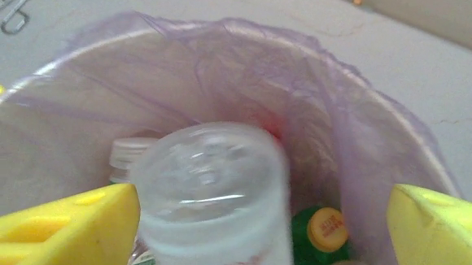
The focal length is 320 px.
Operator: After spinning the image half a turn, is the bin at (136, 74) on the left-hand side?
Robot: No
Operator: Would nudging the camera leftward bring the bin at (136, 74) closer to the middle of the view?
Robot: Yes
